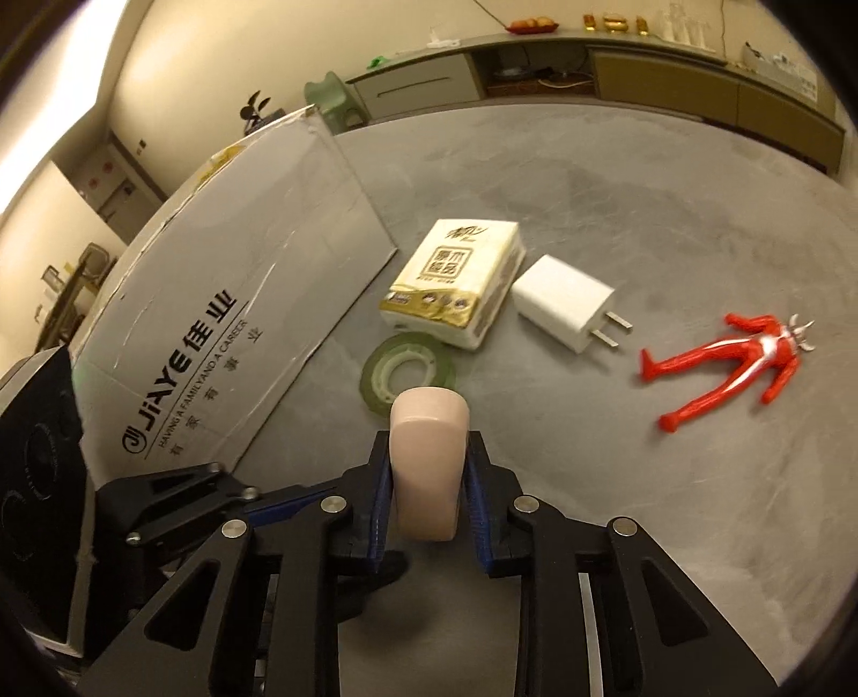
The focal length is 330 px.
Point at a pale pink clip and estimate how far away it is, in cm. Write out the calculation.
Position in the image: (427, 461)
Edge pixels: (390, 462), (463, 465)
Span in pixels = sqrt((463 - 390)^2 + (465 - 462)^2) = 73 px
True span: about 2.3 cm
Distance = focal length * true span / span in pixels = 330 * 2.3 / 73 = 10.4 cm
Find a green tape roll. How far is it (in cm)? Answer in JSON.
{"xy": [408, 370], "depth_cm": 17.3}
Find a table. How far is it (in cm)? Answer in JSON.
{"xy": [617, 177], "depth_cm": 19.9}
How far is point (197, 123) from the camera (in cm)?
206.1
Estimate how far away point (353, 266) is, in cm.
20.4
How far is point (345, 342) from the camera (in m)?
0.20
